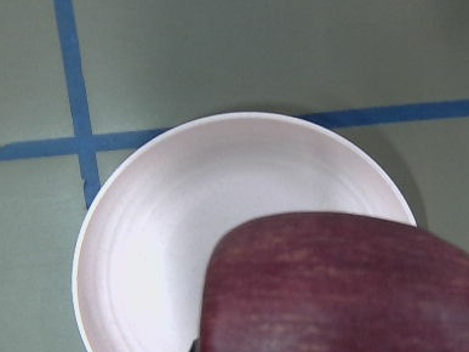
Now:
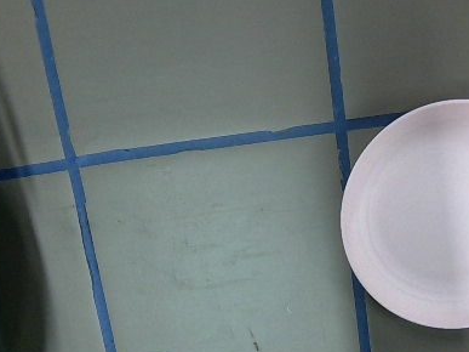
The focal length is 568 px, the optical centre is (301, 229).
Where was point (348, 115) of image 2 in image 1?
[97, 130]
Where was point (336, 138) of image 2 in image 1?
[79, 162]
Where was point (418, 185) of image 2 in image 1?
[205, 236]
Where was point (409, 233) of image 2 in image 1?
[193, 306]
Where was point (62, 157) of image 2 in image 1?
out of view
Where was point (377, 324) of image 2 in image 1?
out of view
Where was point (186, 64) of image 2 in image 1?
out of view
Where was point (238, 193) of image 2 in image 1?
out of view
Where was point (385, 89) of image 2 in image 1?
[152, 91]
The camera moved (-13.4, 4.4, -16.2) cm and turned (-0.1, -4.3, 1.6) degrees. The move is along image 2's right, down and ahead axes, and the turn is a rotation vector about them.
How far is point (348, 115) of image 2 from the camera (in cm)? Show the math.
In image 1: (97, 130)
Lens distortion: small
Corrected for the turn = (97, 130) rotated by (0.1, 4.3, -1.6) degrees = (141, 136)
Disparity in x = 141 - 348 = -207 px
Pixels from centre = 141 - 301 = -160 px
Depth = (focal length * move right - pixels from centre * move ahead) / disparity = (568 * (-13.4) - (-160) * (-16.2)) / (-207) = (-7611.2 - 2592) / (-207) = -10203.2 / (-207) = 49.3 cm
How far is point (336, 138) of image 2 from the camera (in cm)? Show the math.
In image 1: (79, 162)
Lens distortion: small
Corrected for the turn = (79, 162) rotated by (0.1, 4.3, -1.6) degrees = (125, 168)
Disparity in x = 125 - 336 = -211 px
Pixels from centre = 125 - 301 = -176 px
Depth = (focal length * move right - pixels from centre * move ahead) / disparity = (568 * (-13.4) - (-176) * (-16.2)) / (-211) = (-7611.2 - 2851.2) / (-211) = -10462.4 / (-211) = 49.6 cm
